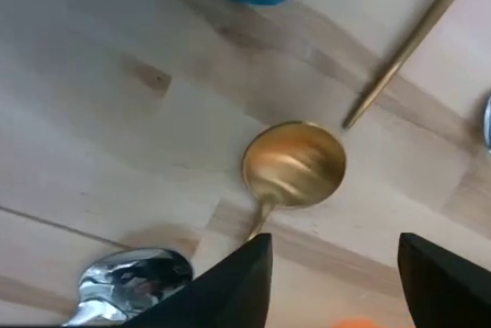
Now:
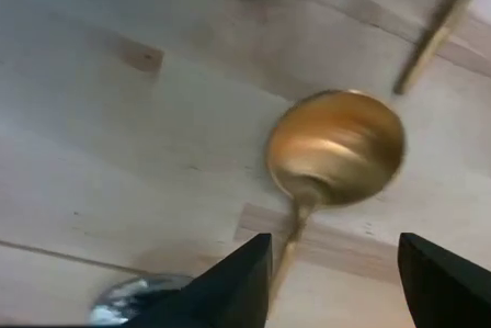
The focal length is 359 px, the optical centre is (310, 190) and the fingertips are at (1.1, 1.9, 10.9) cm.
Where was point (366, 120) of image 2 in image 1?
[319, 146]
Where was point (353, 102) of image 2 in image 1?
[311, 132]
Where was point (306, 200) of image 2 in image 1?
[269, 201]
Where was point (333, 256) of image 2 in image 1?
[285, 247]
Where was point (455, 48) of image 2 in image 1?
[387, 99]
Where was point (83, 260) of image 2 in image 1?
[80, 232]
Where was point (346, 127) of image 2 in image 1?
[304, 149]
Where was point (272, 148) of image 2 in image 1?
[247, 159]
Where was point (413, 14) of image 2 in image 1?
[360, 72]
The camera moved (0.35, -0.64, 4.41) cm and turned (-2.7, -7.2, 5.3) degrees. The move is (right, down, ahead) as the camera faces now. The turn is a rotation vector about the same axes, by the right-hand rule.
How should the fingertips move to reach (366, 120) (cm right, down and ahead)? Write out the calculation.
In image 1: (319, 146)
Lens distortion: small
With the camera's turn undone = (319, 146) rotated by (2.7, 7.2, -5.3) degrees = (360, 125)
Shift in x = 360 - 366 = -6 px, too small to triangulate
Estimated depth ≈ 13.8 cm
Right of the camera = (x - centre x) * depth / focal length = (366 - 310) * 13.8 / 359 = 2.2 cm
Down from the camera = (y - centre y) * depth / focal length = (120 - 190) * 13.8 / 359 = -2.7 cm
From the fingertips = (right, down, depth) - fingertips = (2.2, -2.7, 13.8) - (1.1, 1.9, 10.9) = (1.1, -4.6, 2.9) cm
Between the fingers? no
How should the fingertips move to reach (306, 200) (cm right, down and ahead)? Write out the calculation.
In image 1: (269, 201)
Lens distortion: small
With the camera's turn undone = (269, 201) rotated by (2.7, 7.2, -5.3) degrees = (315, 186)
Shift in y = 186 - 200 = -14 px
Pixels from centre = 186 - 190 = -4 px
Depth = (focal length * move down - pixels from centre * move ahead) / shift = (359 * (-0.64) - (-4) * 4.41) / (-14) = (-229.76 - (-17.64)) / (-14) = -212.12 / (-14) = 15.2 cm
Right of the camera = (x - centre x) * depth / focal length = (306 - 310) * 15.2 / 359 = -0.2 cm
Down from the camera = (y - centre y) * depth / focal length = (200 - 190) * 15.2 / 359 = 0.4 cm
From the fingertips = (right, down, depth) - fingertips = (-0.2, 0.4, 15.2) - (1.1, 1.9, 10.9) = (-1.3, -1.5, 4.3) cm
Between the fingers? no
